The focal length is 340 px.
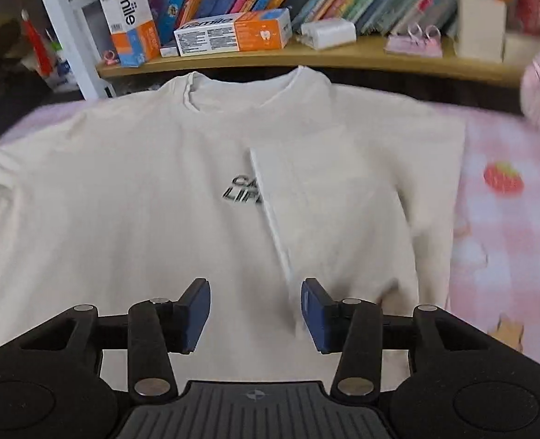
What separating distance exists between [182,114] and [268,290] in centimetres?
25.0

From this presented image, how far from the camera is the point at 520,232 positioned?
0.197m

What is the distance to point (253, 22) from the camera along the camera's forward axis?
36.3cm

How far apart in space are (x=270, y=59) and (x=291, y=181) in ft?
0.651

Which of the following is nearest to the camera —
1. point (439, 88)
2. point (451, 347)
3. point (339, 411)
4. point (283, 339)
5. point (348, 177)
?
point (339, 411)

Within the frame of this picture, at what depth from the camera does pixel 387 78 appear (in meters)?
0.351

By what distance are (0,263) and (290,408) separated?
1.078 feet

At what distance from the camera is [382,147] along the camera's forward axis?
27.1cm

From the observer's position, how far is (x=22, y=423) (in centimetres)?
3.8

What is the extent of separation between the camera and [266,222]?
0.239 metres

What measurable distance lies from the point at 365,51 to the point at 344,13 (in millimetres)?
69

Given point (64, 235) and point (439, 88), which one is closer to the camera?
point (64, 235)

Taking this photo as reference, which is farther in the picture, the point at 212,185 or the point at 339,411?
the point at 212,185

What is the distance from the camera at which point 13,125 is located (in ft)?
1.682

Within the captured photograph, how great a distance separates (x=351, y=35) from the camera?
0.351 m

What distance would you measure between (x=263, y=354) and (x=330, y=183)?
13.5 centimetres

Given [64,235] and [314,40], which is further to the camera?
[314,40]

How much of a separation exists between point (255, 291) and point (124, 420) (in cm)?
15.6

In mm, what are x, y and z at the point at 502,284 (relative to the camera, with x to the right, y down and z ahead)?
(143, 41, 176)

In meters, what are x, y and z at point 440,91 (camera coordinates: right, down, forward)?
(0.190, -0.139, 0.331)

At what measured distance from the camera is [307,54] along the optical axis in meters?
0.358

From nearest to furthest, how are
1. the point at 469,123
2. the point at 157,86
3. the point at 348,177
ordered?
the point at 348,177 → the point at 469,123 → the point at 157,86

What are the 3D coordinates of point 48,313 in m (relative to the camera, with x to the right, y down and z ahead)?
(-0.162, 0.072, 0.210)
